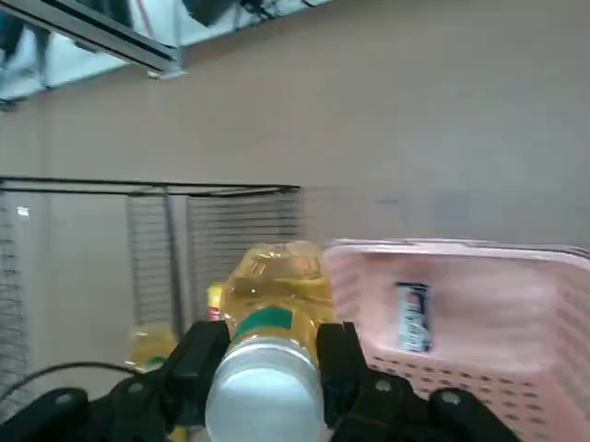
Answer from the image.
(1) Estimate the true distance between the white packet at <412, 318> and point <371, 120>.
A. 0.39 m
B. 0.20 m
C. 0.28 m
Solution: C
(2) Estimate the true distance between point <502, 331> and point <406, 122>.
A. 0.30 m
B. 0.15 m
Solution: A
(3) Estimate the true distance between point <206, 152> and point <521, 270>.
A. 0.83 m
B. 1.33 m
C. 0.52 m
Solution: C
(4) Estimate the true distance between point <76, 231> and point <138, 345>.
A. 0.52 m
B. 0.89 m
Solution: A
